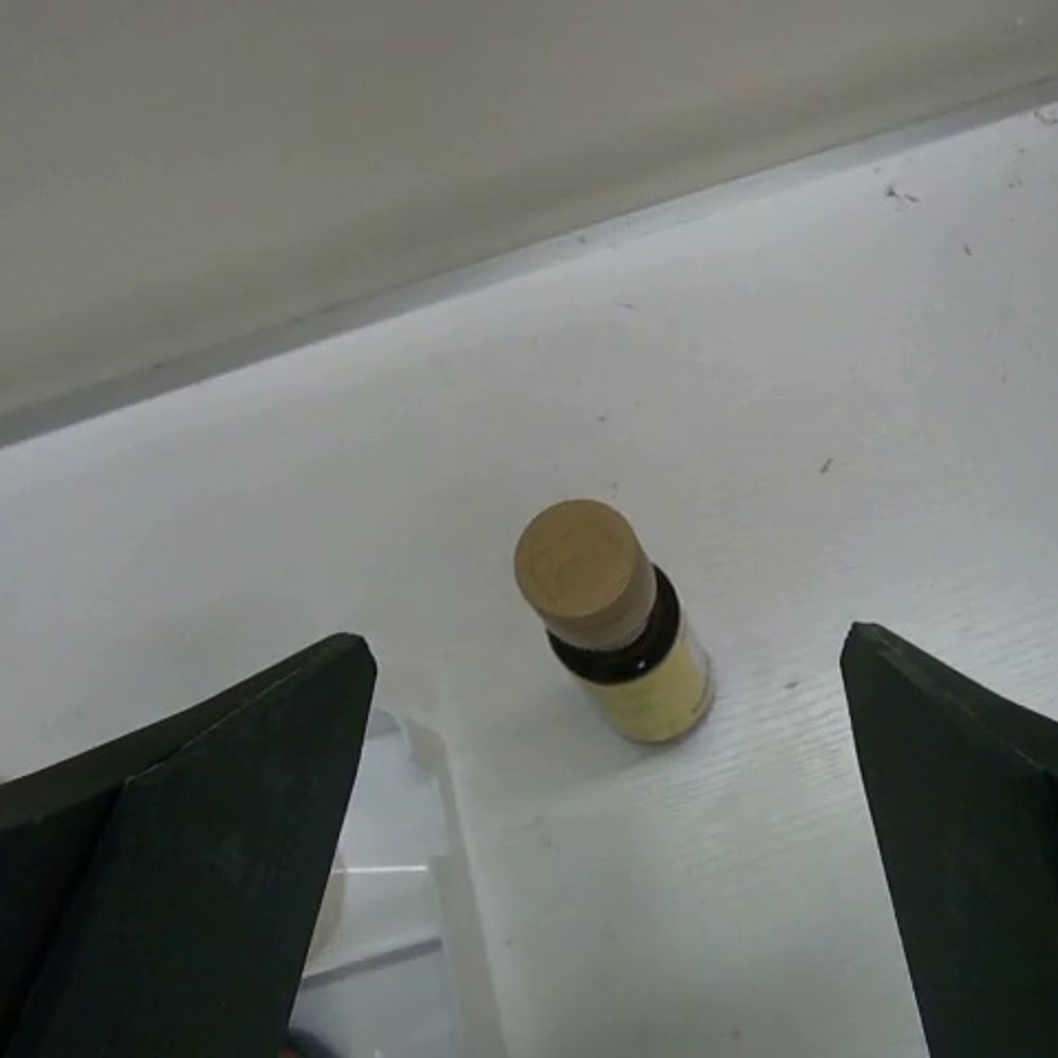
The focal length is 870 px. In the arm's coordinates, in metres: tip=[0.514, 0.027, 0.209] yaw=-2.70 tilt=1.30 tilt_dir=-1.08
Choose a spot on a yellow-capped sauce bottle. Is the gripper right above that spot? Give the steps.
Yellow-capped sauce bottle: at (609, 607)
Spot straight below the gripper: (703, 792)
Error right in the image ~ -0.006 m
Error up in the image ~ 0.018 m
Image right, in the arm's axes = (cos(yaw), sin(yaw)) = (cos(-2.70), sin(-2.70)) = (-0.904, -0.427)
Image up, in the arm's axes = (-sin(yaw), cos(yaw)) = (0.427, -0.904)
Move = error right * image right + error up * image up = -0.006 * (-0.904, -0.427) + 0.018 * (0.427, -0.904) = (0.013, -0.014) m
New position = tip + move = (0.514, 0.027) + (0.013, -0.014) = (0.527, 0.013) m
Length of the move = sqrt(0.013**2 + (-0.014)**2) = 0.019 m
Lined up (within 0.02 m)? 0.019 < 0.02, so yes
